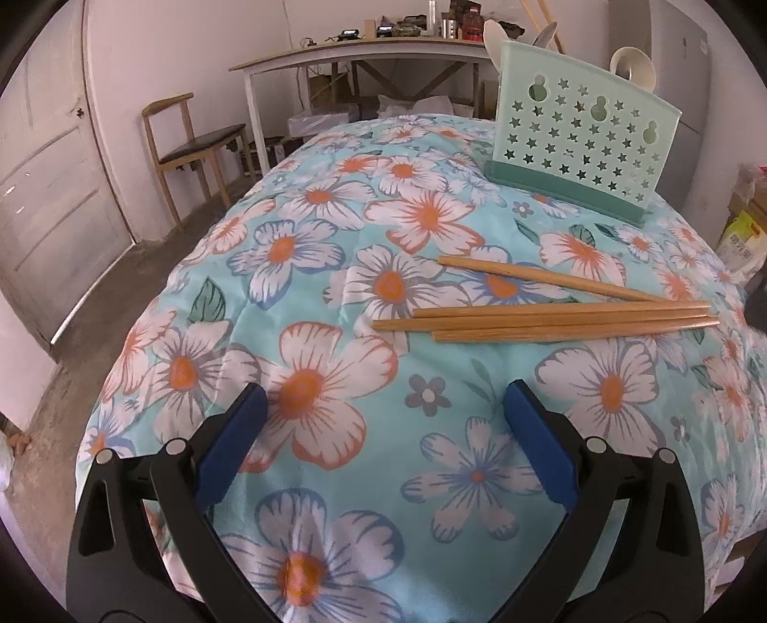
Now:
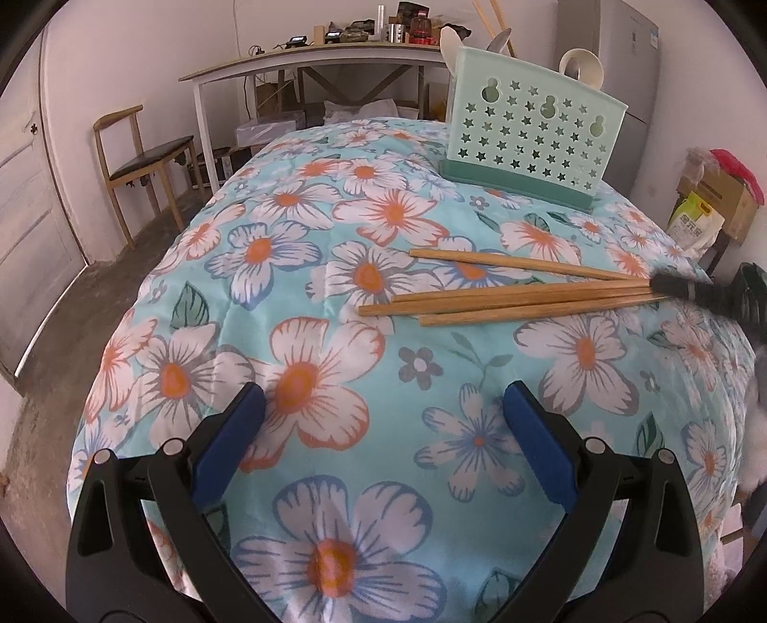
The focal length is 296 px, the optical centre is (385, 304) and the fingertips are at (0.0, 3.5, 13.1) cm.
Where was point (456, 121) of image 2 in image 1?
[502, 119]
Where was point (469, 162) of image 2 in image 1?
[515, 164]
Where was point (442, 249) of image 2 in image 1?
[474, 258]
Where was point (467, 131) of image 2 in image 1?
[513, 131]
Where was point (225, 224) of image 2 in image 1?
[253, 219]
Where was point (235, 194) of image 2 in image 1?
[273, 187]
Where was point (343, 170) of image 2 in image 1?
[381, 167]
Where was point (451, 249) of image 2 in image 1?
[484, 259]
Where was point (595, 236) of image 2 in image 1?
[643, 254]
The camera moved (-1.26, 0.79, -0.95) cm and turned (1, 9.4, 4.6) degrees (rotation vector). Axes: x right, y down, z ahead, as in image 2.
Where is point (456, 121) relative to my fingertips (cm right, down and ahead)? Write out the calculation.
In image 1: (502, 119)
Lens distortion: too large to triangulate
Depth ~ 23.3 cm
Right of the camera ~ 6.6 cm
Down from the camera ~ -17.3 cm
From the fingertips = (right, down, depth) - fingertips = (6.6, -17.3, 23.3) - (0.0, 3.5, 13.1) = (6.6, -20.8, 10.2) cm
Is that point where the fingertips would close? no
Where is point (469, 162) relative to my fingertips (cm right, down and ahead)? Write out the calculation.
In image 1: (515, 164)
Lens distortion: too large to triangulate
Depth ~ 26.2 cm
Right of the camera ~ 8.3 cm
Down from the camera ~ -14.2 cm
From the fingertips = (right, down, depth) - fingertips = (8.3, -14.2, 26.2) - (0.0, 3.5, 13.1) = (8.3, -17.7, 13.1) cm
Is that point where the fingertips would close? no
